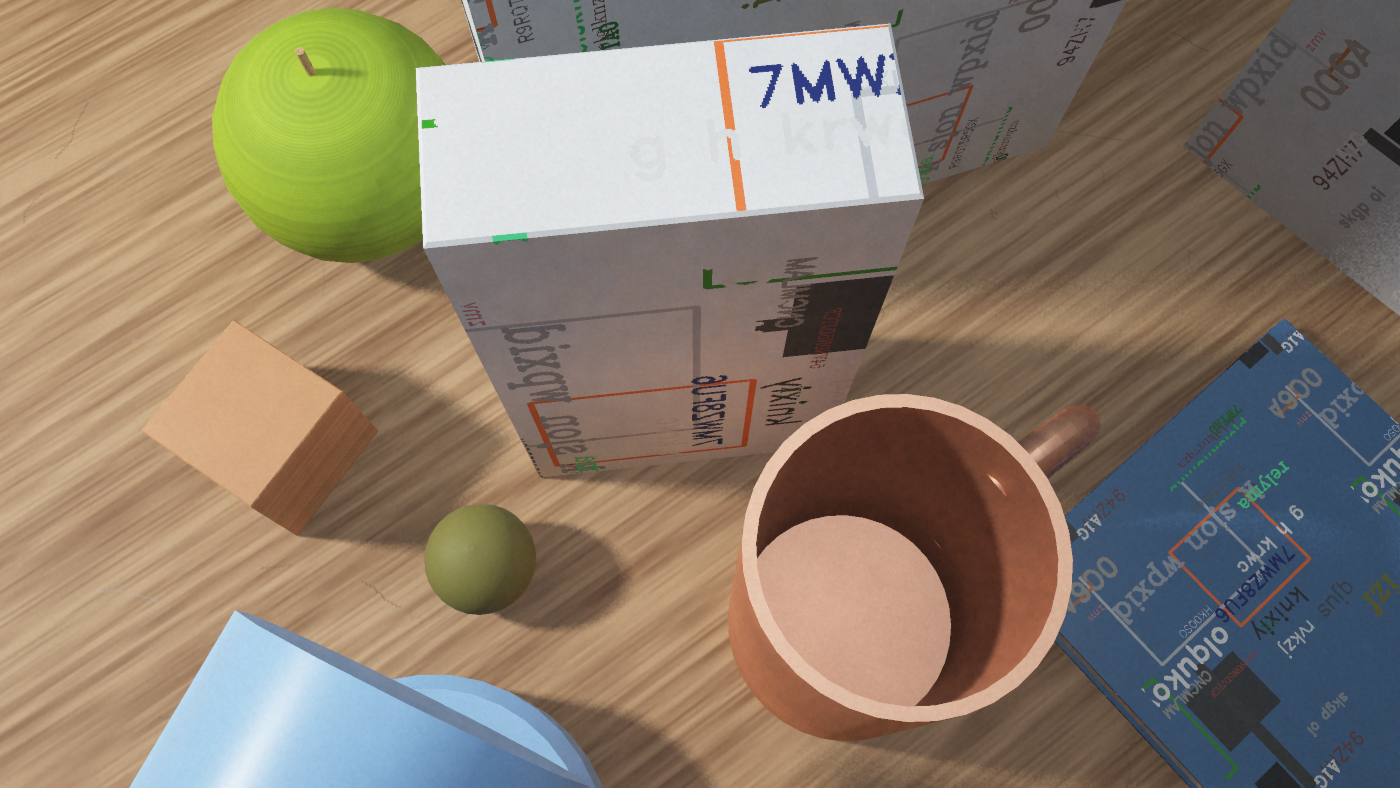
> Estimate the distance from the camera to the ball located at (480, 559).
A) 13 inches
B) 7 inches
A
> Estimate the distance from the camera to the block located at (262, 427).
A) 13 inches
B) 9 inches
A
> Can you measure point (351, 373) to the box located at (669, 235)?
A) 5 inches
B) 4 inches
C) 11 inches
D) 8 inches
D
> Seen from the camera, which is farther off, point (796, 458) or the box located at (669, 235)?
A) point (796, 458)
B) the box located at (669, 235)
A
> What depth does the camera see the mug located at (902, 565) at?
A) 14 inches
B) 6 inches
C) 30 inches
A
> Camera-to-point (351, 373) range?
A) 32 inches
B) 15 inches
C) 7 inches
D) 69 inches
B
